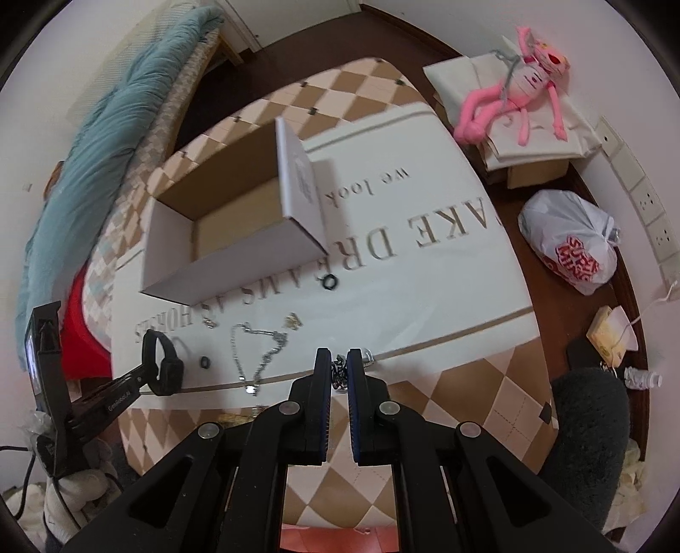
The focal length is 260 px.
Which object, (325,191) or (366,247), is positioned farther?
(325,191)

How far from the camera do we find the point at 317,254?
21.9 centimetres

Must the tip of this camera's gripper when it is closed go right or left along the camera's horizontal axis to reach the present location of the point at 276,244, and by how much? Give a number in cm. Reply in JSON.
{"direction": "left", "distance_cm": 4.6}

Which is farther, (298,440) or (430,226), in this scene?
(430,226)

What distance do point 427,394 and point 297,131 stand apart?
31.4 centimetres

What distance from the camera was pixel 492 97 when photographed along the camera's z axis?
1.483 ft

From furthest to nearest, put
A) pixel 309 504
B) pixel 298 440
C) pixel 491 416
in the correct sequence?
pixel 309 504
pixel 491 416
pixel 298 440

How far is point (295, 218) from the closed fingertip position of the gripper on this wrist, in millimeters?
95

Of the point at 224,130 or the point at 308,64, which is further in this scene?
the point at 308,64

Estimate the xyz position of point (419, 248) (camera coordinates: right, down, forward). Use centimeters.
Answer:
(6.5, -3.3, 20.2)

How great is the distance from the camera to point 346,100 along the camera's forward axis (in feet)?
0.885

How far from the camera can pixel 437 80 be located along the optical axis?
1.719ft

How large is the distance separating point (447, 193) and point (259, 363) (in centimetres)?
22.5

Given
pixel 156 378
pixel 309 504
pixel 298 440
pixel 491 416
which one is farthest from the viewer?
pixel 156 378

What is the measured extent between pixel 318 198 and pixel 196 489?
243 mm

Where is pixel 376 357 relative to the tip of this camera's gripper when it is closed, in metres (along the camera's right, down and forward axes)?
(0.028, 0.015, 0.064)

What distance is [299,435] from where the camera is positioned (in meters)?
0.066

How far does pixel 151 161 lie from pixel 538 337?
2.614 feet

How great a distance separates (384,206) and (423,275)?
0.071 meters

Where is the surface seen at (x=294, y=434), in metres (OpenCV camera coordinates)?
(-0.012, 0.042, 0.066)

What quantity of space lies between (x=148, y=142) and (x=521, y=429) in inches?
35.52

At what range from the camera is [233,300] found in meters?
0.248

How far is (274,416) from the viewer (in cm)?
6.8

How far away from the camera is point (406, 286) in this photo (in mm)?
198

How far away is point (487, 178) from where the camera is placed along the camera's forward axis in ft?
1.917

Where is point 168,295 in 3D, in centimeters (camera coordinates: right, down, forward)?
(-17.3, 0.6, 22.7)

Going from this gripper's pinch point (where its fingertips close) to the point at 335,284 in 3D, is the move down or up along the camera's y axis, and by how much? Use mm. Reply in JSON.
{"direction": "up", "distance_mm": 40}
